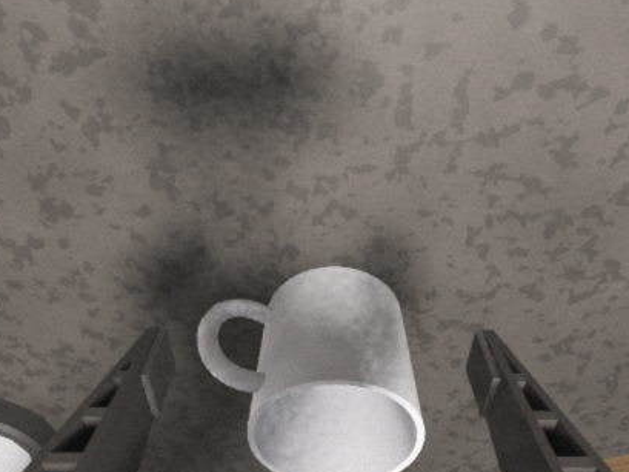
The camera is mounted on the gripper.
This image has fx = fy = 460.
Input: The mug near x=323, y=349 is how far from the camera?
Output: 21.5 centimetres
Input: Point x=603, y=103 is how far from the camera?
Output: 21.6 centimetres
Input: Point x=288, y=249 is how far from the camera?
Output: 26.5 centimetres
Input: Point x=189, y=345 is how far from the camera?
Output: 30.8 centimetres
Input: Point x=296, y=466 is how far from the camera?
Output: 24.6 centimetres
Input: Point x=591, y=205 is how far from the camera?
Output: 24.5 centimetres
